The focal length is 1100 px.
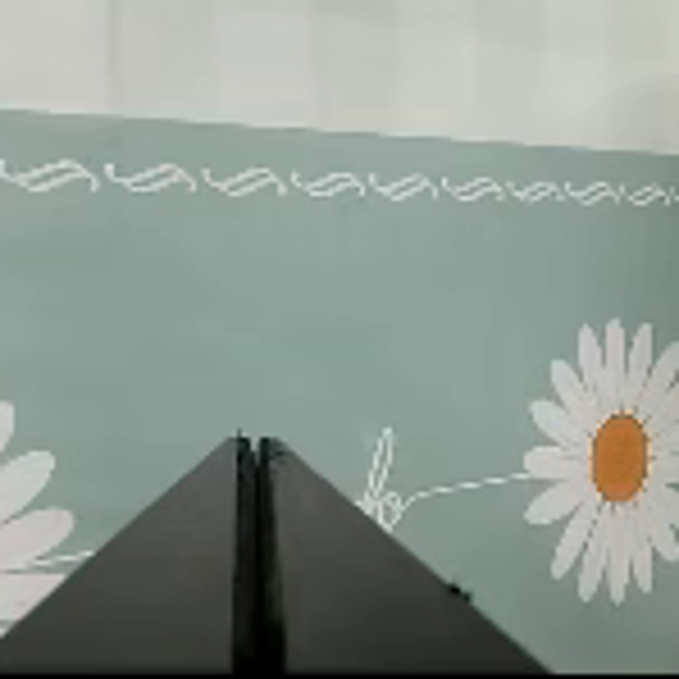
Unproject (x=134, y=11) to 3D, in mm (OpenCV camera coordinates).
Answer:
(-64, -102, 334)

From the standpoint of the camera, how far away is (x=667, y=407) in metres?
0.500

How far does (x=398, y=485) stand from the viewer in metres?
0.404

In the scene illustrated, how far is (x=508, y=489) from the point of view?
43.9 centimetres

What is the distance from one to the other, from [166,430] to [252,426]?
0.032 meters

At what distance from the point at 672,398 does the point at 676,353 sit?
0.068 ft

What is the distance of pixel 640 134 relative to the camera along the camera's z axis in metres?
0.487

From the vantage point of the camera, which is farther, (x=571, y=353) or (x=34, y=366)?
(x=571, y=353)

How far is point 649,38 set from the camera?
19.31 inches

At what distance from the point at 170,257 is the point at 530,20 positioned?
0.194 m

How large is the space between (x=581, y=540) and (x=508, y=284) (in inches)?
4.49

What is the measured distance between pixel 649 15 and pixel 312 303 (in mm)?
226

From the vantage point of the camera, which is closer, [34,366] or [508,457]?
[34,366]

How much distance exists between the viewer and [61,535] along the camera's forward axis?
0.322 m

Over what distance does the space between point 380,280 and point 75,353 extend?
0.121 meters

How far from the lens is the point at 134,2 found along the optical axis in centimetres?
33.4

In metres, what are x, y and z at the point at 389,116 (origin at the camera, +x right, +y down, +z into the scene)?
(0.018, -0.081, 0.399)

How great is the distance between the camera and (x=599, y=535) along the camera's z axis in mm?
473

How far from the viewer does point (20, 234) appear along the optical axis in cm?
31.3

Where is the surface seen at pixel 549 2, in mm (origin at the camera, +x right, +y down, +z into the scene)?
(86, -138, 450)
